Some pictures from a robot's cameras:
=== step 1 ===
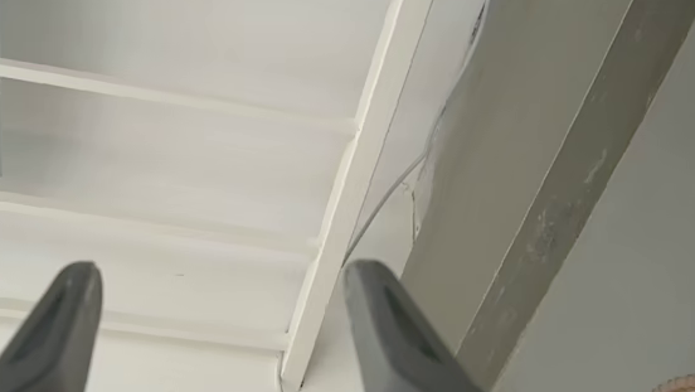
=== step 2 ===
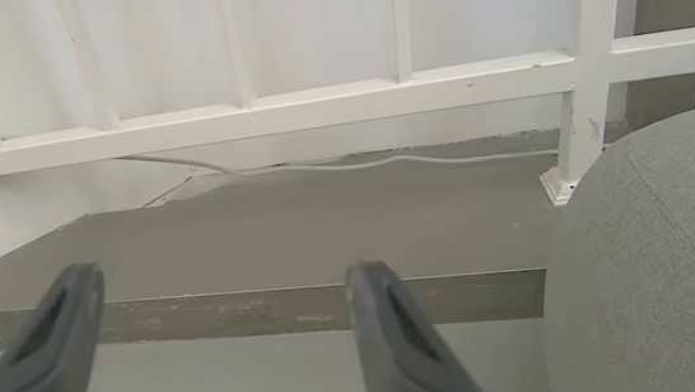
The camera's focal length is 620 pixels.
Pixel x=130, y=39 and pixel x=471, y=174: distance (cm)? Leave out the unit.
54.4
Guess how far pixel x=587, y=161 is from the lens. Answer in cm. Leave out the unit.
79.0
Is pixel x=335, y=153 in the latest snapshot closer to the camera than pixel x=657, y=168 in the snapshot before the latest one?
no
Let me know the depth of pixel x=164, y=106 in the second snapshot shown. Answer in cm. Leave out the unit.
98.9
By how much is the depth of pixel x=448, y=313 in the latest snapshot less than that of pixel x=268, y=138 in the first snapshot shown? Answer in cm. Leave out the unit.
29.6
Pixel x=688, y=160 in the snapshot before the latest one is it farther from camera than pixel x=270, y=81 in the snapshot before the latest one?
no
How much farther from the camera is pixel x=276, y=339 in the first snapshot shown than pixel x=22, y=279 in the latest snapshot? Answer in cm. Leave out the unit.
15.4
